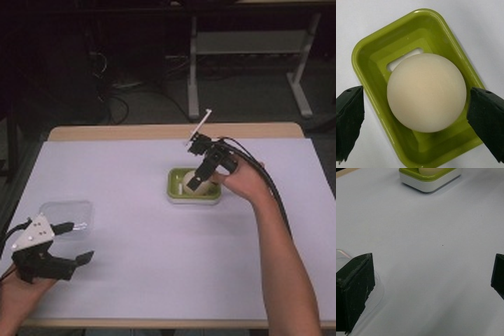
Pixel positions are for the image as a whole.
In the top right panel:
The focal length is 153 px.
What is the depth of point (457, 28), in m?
0.17
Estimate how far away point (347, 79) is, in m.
0.17
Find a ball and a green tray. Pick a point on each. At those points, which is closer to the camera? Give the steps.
Ball: pixel (426, 92), depth ≈ 12.0 cm
Green tray: pixel (368, 52), depth ≈ 14.8 cm
Depths: 12.0 < 14.8
Closer: ball
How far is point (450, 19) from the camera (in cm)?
16.7
